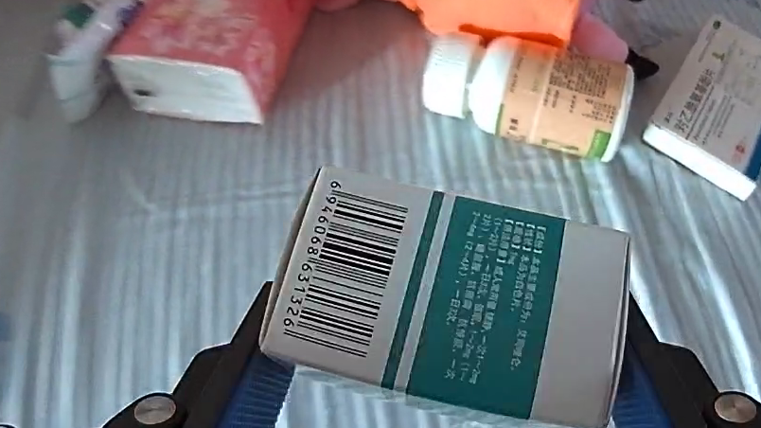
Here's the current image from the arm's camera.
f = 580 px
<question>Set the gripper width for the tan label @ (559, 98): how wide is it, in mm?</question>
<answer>For the tan label @ (559, 98), the width is 55 millimetres.</answer>
